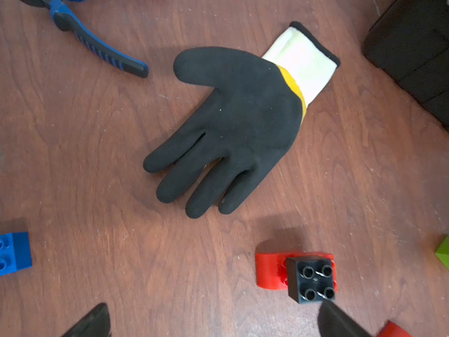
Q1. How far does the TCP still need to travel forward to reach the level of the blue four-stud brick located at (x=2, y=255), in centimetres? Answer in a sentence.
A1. Depth-wise, along the approach, the blue four-stud brick located at (x=2, y=255) lies in front of the fingers by 7.4 cm.

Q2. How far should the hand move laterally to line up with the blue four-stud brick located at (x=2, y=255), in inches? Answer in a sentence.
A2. The lateral move that lines the hand up with the blue four-stud brick located at (x=2, y=255) is 7.2 in to the left.

